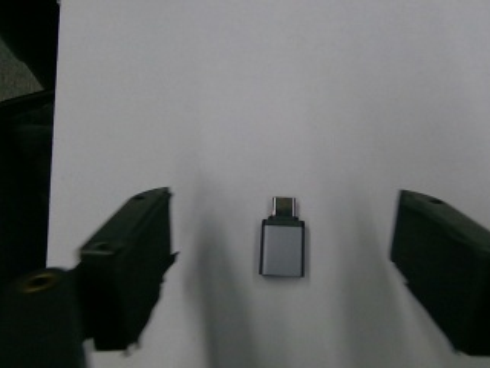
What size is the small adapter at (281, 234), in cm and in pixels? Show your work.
Real size ≈ 2.6 cm
Edge pixels: (281, 198), (281, 275)
Size in the image = 275 - 198 = 77 px
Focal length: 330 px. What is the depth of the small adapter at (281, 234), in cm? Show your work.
Distance = focal length × real size / size in the image = 330 × 2.6 / 77 = 11.1 cm
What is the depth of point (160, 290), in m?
0.083
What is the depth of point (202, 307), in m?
0.112
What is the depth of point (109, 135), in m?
0.132
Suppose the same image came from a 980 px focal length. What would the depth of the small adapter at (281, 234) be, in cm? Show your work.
Distance = focal length × real size / size in the image = 980 × 2.6 / 77 = 33.1 cm
